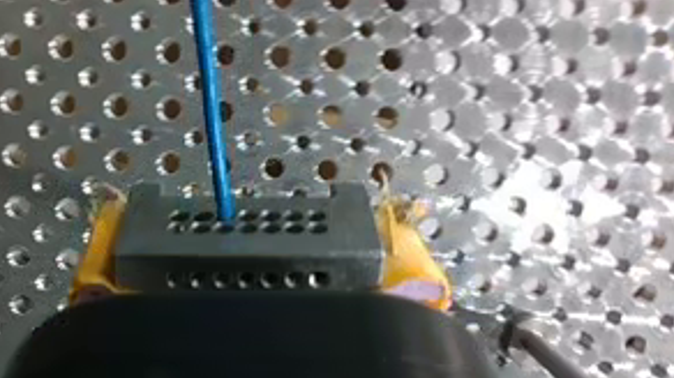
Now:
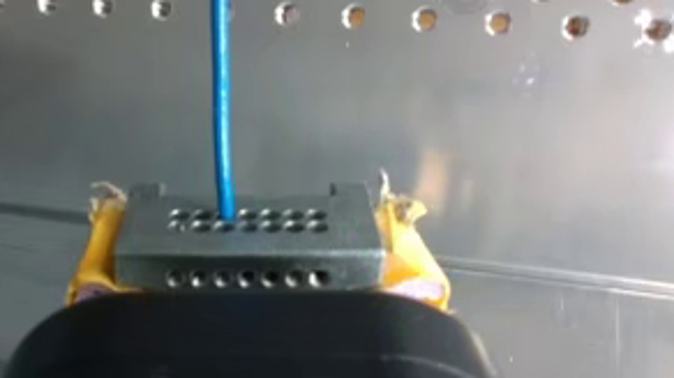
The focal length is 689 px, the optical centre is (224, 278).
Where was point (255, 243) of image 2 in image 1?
moved
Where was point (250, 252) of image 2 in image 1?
moved
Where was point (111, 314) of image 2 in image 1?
on the gripper
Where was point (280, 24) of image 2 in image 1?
out of view
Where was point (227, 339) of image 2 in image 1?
on the gripper
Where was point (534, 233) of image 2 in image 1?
out of view
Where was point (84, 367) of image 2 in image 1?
on the gripper
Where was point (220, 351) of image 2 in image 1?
on the gripper
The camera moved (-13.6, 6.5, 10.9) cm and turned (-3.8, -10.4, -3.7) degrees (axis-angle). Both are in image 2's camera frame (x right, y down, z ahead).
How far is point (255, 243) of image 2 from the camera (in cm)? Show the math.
Match in image 1: it moved, so can't triangulate
Depth ≈ 12.0 cm
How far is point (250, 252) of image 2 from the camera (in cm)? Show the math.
Match in image 1: it moved, so can't triangulate
Depth ≈ 11.8 cm
